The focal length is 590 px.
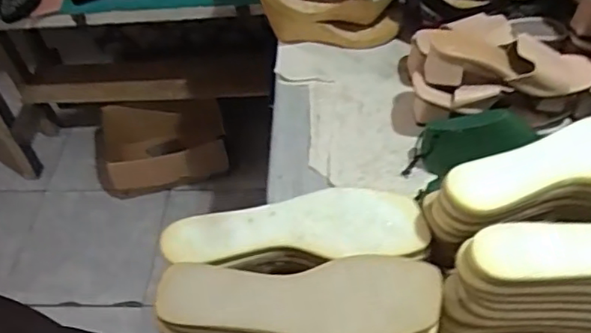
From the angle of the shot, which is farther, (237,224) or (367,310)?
(237,224)

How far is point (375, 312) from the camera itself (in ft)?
1.60

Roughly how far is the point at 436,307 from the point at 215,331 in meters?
0.18

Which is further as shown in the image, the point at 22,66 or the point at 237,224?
the point at 22,66

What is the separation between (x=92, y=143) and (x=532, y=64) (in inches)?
60.43

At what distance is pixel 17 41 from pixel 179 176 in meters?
0.66

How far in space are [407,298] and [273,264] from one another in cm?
13.2

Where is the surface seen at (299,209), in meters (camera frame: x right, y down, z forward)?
(0.004, 0.042, 0.571)

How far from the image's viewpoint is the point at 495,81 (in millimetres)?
808

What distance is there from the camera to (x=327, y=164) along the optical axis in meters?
0.84

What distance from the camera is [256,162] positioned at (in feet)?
5.78

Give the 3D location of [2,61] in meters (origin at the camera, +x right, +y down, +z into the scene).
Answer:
(-0.844, -0.302, 1.706)

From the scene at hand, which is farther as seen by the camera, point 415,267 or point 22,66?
point 22,66

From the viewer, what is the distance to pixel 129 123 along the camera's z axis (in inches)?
73.85

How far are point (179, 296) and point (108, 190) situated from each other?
138.4 cm

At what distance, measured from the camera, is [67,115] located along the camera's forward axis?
1908mm

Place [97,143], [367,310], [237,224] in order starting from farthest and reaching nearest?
[97,143] > [237,224] > [367,310]

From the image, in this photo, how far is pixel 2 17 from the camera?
4.339 feet

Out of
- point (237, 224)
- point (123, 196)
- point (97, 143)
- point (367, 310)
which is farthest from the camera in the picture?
point (97, 143)

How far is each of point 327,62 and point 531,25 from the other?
32.9 cm

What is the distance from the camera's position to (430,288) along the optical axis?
497 mm

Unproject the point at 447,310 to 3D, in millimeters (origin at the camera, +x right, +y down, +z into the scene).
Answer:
(134, 127, 517)

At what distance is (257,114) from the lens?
1.76m
